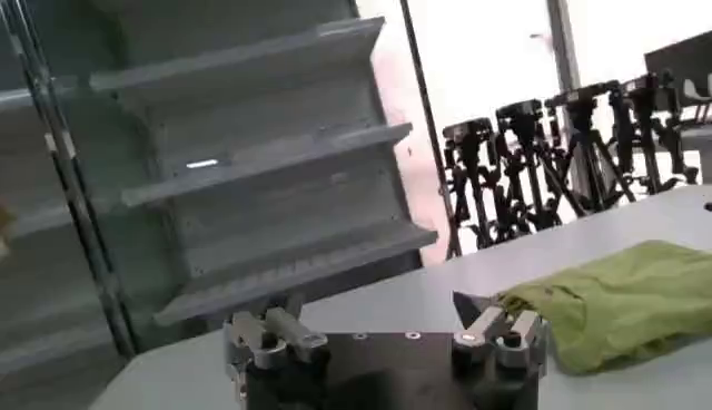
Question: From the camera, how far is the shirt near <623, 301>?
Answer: 0.41 metres

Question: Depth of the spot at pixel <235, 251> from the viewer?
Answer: 1.44 metres

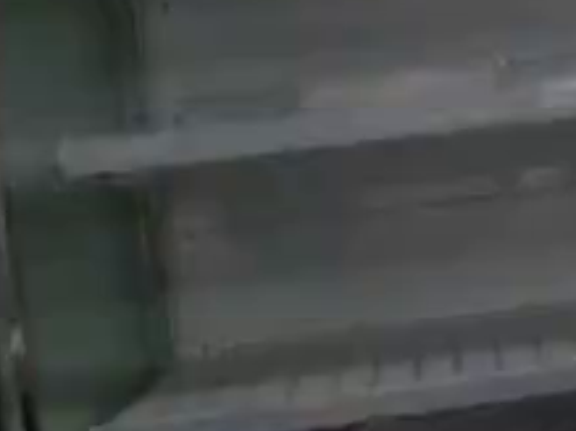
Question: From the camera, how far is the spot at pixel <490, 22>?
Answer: 1.47 metres

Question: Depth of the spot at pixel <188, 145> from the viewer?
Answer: 1.16 metres

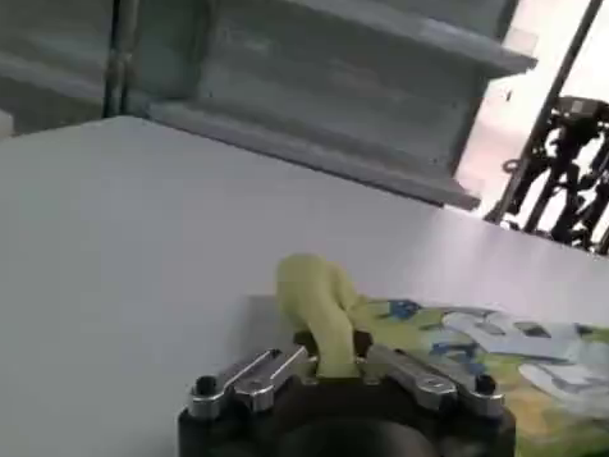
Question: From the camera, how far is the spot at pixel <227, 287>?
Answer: 0.28 metres

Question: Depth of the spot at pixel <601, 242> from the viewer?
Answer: 1.28 metres

